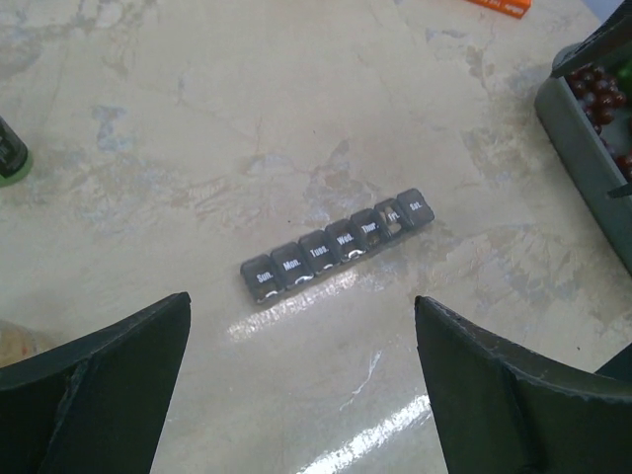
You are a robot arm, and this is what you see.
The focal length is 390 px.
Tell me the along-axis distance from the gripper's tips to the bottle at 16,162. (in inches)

7.5 in

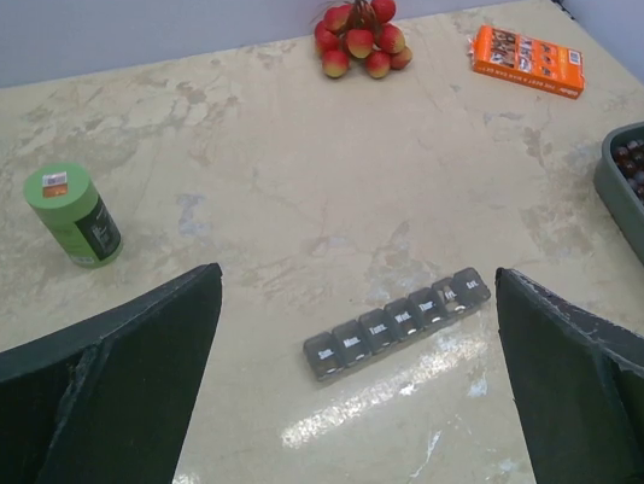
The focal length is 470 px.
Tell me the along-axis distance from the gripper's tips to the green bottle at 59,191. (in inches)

7.3 in

